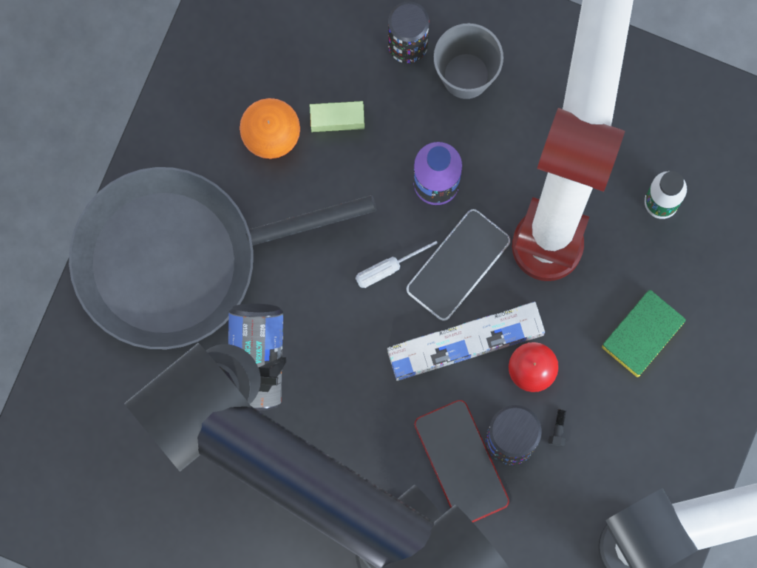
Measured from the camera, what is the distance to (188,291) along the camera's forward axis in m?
3.770

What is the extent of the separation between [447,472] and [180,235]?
0.469 metres

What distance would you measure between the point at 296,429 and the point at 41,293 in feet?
3.453

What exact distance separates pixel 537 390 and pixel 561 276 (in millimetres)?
156

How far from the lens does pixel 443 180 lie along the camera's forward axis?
3656 mm

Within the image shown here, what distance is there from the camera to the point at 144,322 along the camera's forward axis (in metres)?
3.764

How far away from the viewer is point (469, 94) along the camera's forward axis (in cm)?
374.4

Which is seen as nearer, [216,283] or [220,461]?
[220,461]

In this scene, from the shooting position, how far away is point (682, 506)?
3.177m

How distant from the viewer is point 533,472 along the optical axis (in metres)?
3.738

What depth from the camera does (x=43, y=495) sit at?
373.6 cm

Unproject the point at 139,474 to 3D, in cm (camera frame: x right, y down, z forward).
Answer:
(-31.1, 24.8, 373.9)

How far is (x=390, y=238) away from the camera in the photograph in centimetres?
378.3

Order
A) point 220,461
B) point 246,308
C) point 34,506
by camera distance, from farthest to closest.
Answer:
point 34,506 → point 246,308 → point 220,461

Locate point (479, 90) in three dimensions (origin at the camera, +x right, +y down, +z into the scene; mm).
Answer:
(130, -250, 3715)

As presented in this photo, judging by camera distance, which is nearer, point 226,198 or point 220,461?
point 220,461

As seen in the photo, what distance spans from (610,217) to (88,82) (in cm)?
125.7
